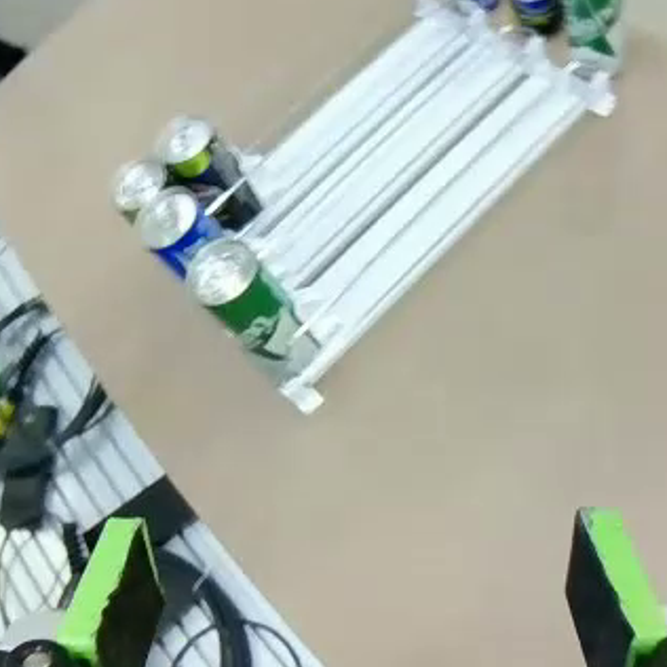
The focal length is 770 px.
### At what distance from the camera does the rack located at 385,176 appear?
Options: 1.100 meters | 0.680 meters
0.680 meters

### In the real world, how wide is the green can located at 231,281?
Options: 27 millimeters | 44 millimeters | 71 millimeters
44 millimeters

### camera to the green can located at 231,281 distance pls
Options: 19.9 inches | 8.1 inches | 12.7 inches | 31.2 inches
19.9 inches

